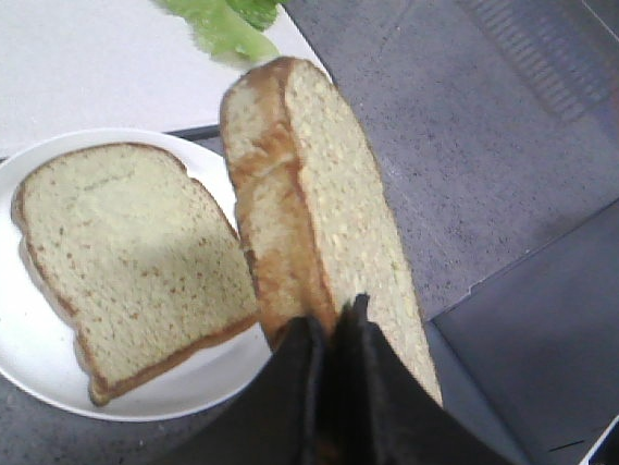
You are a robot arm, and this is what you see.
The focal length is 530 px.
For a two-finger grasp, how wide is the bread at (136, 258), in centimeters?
About 10.7 centimeters.
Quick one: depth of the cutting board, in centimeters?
Close to 37.0 centimeters.
